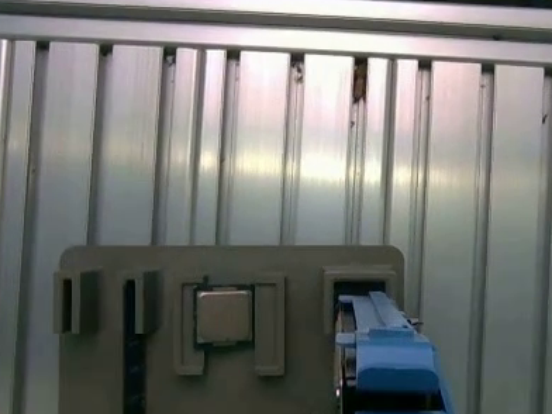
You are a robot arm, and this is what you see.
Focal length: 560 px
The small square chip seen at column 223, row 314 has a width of 3.2 cm.
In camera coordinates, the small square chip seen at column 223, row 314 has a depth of 32.7 cm.
